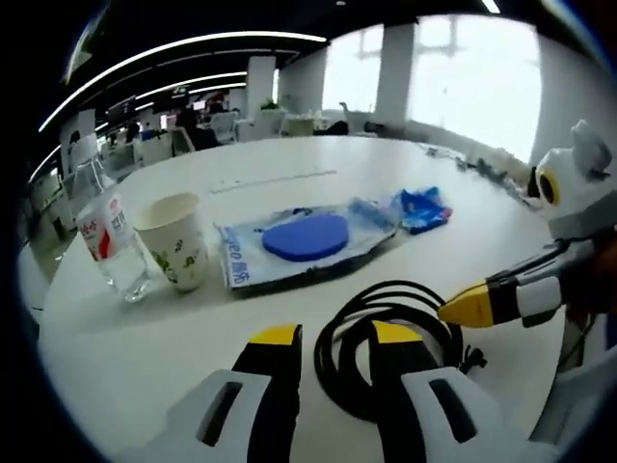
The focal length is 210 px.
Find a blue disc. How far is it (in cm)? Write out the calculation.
Pixel: (315, 236)
Opposite edges: (266, 249), (347, 229)
Apparent size = √((347 − 266)² + (249 − 229)²) = 83 px
Actual size ≈ 10.1 cm
Distance from the camera = focal length × actual size ÷ apparent size = 210 × 10.1 ÷ 83 = 25.6 cm
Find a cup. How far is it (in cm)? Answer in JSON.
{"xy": [168, 226], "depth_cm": 12.4}
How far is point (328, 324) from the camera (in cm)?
14.8
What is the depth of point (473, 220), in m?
0.344
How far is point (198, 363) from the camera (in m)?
0.112
